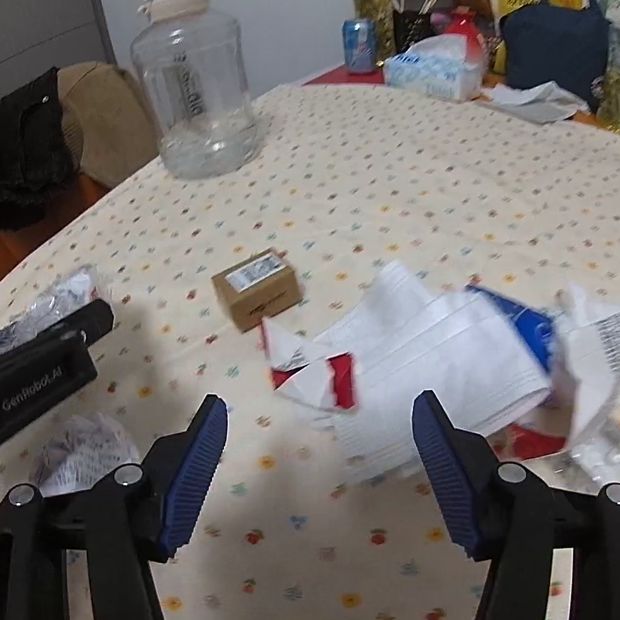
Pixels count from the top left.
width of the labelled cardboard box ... 5 cm
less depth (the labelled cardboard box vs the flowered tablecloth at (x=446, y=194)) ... the labelled cardboard box
